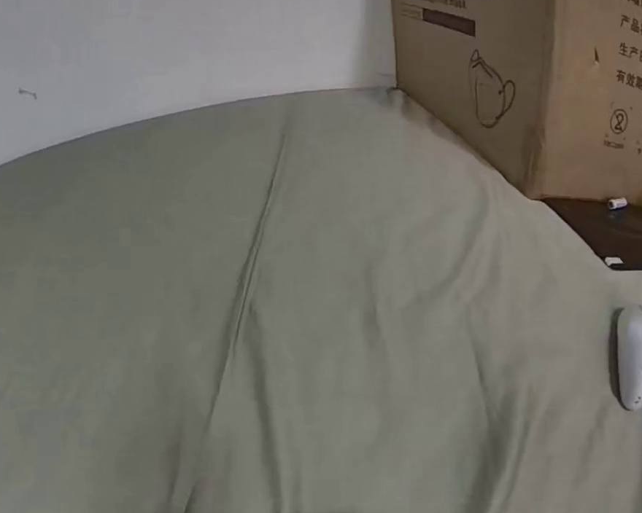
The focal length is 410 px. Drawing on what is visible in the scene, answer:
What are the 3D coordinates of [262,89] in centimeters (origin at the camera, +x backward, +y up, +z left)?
(-101.7, 42.5, 12.1)

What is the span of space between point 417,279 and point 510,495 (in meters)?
0.226

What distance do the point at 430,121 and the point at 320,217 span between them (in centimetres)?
45.3

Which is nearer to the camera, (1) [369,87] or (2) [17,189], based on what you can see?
(2) [17,189]

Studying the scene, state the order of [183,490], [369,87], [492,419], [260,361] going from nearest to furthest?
[183,490], [492,419], [260,361], [369,87]

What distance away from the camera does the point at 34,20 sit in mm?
758

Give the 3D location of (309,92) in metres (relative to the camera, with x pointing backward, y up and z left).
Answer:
(-1.013, 0.409, 0.005)

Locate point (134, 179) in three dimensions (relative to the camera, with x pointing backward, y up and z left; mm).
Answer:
(-652, 142, 302)

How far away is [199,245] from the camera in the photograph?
476 mm

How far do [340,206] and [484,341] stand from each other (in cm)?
25.2

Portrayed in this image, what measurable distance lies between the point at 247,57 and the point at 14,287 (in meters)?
0.784

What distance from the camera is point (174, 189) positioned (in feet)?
1.981

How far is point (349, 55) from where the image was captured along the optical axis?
3.333 ft

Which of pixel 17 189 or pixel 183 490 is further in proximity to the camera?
pixel 17 189

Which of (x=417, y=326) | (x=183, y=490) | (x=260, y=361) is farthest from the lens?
(x=417, y=326)

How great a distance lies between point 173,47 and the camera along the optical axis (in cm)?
90.6

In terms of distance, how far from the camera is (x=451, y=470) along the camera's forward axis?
0.862 feet

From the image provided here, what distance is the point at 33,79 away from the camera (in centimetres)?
83.6

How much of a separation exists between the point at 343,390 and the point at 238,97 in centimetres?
89.1

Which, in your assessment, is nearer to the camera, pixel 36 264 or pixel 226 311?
pixel 226 311

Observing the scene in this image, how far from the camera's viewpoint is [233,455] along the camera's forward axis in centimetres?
26.3

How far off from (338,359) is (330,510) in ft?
0.421

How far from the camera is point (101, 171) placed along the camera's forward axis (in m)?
0.710
